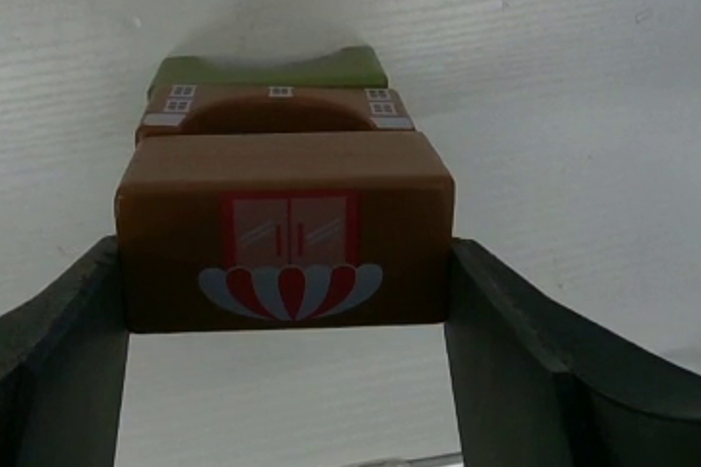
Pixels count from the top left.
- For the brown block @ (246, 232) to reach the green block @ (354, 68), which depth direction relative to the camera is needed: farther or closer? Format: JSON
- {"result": "farther"}
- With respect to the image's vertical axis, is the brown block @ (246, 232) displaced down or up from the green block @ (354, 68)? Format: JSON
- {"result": "down"}
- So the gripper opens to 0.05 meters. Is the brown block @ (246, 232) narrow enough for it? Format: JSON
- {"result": true}
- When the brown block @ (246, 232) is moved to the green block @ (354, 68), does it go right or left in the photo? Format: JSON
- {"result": "right"}
